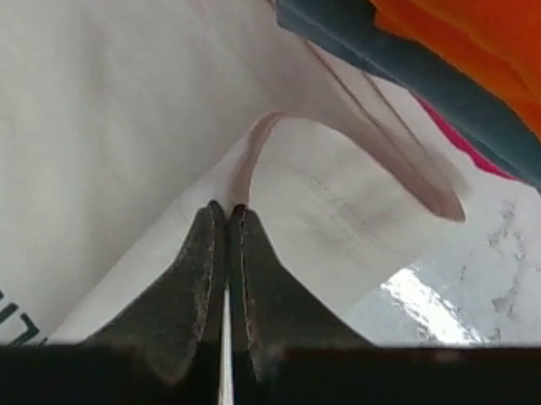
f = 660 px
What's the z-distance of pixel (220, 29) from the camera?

It's roughly 22.2 cm from the lens.

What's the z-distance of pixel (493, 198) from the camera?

It's roughly 21.9 cm from the lens.

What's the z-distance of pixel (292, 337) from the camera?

It's roughly 8.2 cm from the lens.

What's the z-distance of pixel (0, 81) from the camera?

It's roughly 25.4 cm from the lens.

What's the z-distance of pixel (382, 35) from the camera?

It's roughly 12.1 cm from the lens.

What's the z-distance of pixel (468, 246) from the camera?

It's roughly 22.8 cm from the lens.

